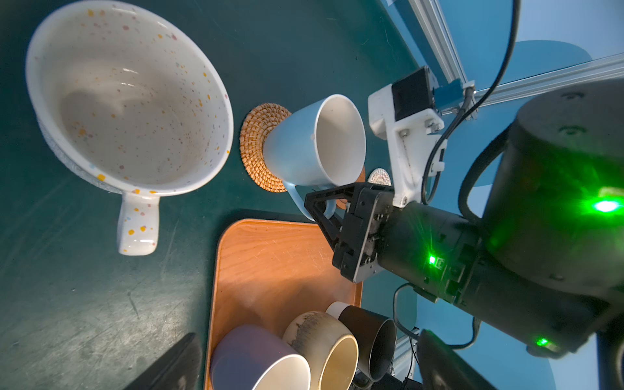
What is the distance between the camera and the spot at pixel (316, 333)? Somewhere near 281 mm.
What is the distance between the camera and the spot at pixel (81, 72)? Somewhere near 149 mm.
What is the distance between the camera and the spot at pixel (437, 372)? Somewhere near 77 mm.
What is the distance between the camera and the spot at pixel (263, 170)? Somewhere near 274 mm.
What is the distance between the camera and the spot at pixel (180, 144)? Somewhere near 205 mm.
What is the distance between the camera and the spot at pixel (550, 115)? Somewhere near 86 mm.
